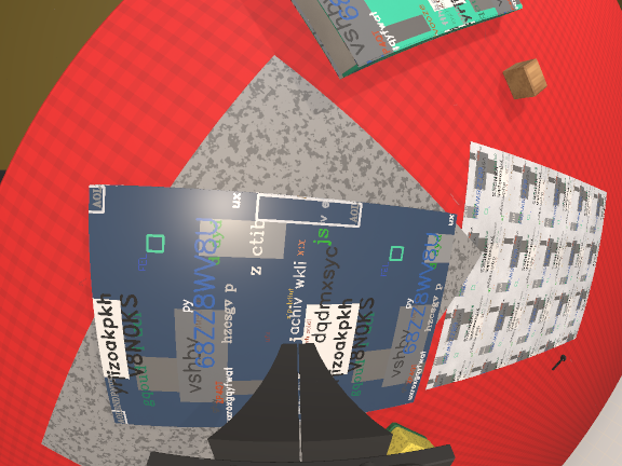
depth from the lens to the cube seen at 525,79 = 8.0 in.
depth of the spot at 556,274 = 11.4 in.
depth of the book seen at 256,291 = 7.0 in.
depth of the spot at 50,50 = 22.0 in.
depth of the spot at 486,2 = 6.9 in.
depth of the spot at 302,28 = 6.7 in.
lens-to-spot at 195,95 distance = 6.3 in.
